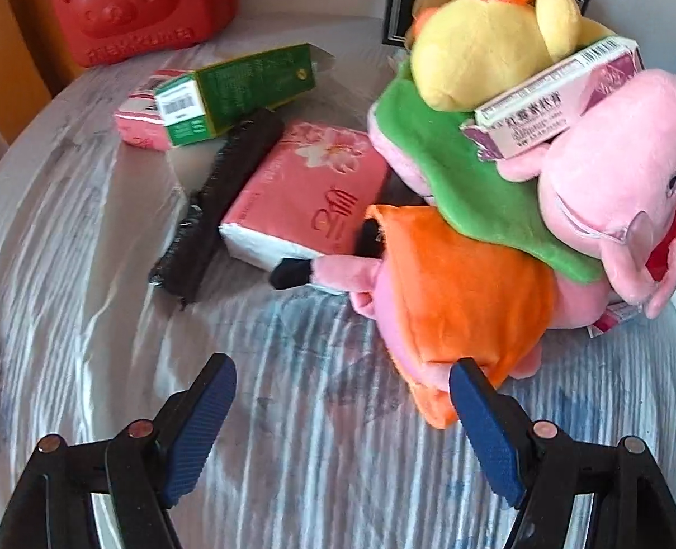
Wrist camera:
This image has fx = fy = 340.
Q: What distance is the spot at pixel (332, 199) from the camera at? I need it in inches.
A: 8 inches
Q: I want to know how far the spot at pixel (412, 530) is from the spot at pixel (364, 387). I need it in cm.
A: 10 centimeters
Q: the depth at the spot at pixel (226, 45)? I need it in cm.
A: 40 centimeters
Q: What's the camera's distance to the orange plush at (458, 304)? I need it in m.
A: 0.16 meters
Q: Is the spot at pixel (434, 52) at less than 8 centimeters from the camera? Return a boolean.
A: false
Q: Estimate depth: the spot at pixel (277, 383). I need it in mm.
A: 205 millimeters
